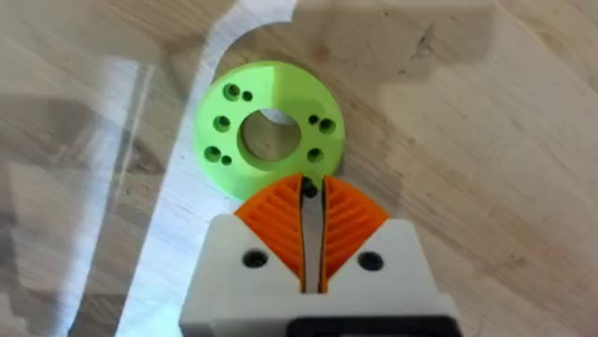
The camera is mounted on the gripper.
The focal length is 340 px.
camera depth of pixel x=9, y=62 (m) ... 0.200
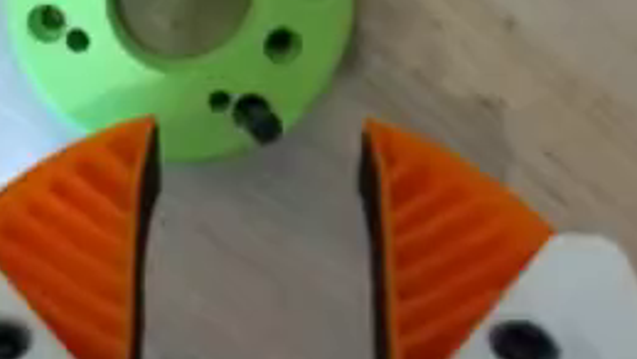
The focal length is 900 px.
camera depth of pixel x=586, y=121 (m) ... 0.272
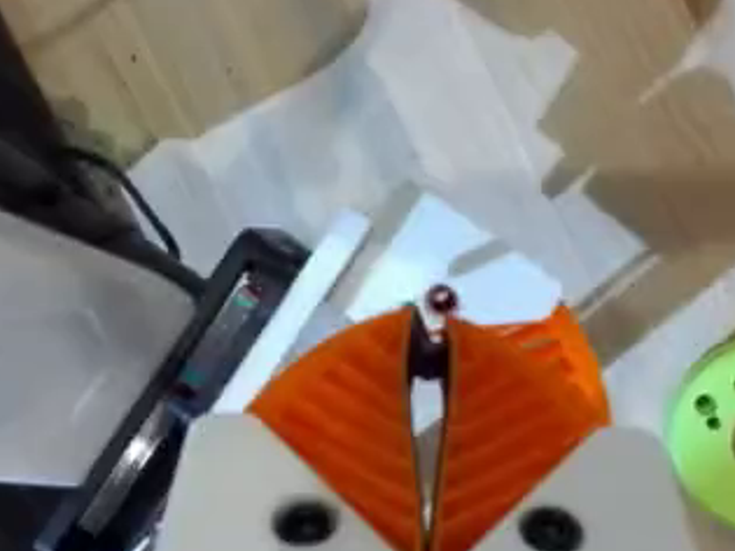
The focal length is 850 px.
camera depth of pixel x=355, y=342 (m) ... 0.161
